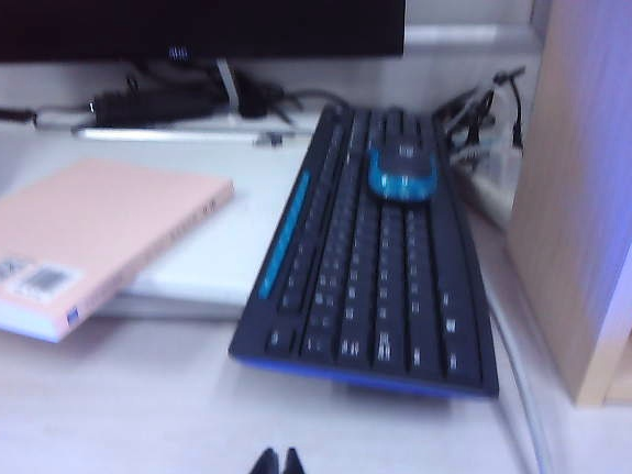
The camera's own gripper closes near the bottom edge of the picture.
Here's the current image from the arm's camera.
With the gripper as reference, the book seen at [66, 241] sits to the left.
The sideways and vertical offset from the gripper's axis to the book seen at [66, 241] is 0.181 m to the left and 0.089 m down.
